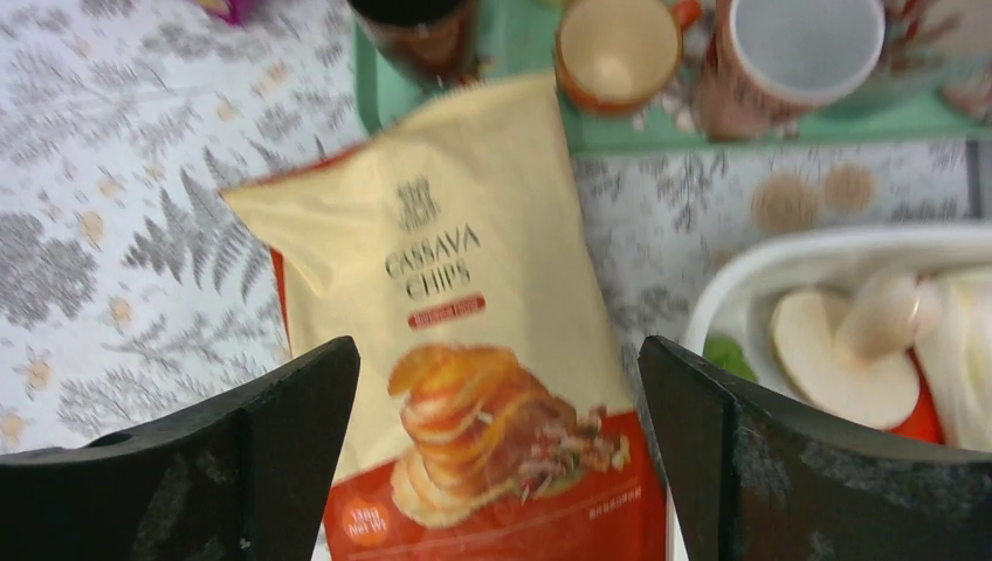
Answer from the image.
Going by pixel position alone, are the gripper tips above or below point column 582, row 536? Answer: Above
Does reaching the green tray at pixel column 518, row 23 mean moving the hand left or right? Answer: Right
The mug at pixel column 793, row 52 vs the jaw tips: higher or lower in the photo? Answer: Higher
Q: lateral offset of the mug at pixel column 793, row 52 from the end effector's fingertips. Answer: Right by 15 centimeters
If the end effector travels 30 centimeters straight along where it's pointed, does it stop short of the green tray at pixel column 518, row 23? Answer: No
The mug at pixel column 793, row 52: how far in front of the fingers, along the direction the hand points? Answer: 17 centimeters
